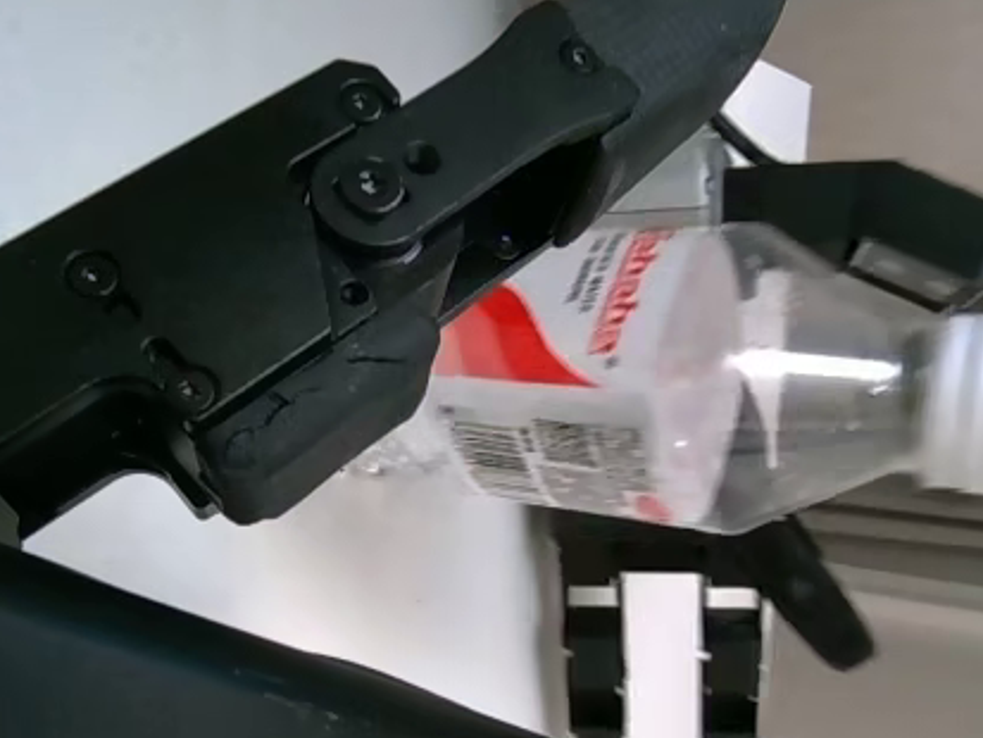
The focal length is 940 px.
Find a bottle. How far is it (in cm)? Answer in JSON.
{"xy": [686, 377], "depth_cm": 18.0}
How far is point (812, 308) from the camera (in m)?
0.179
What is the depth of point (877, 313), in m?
0.180
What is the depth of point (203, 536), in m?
0.231
